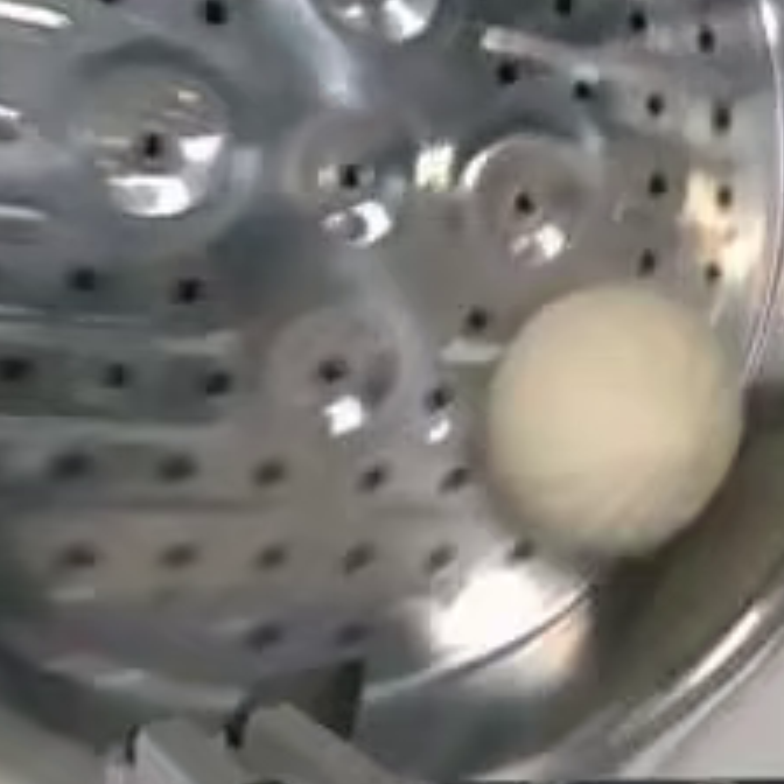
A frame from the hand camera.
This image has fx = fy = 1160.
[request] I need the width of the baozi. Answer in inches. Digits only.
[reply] 2.8
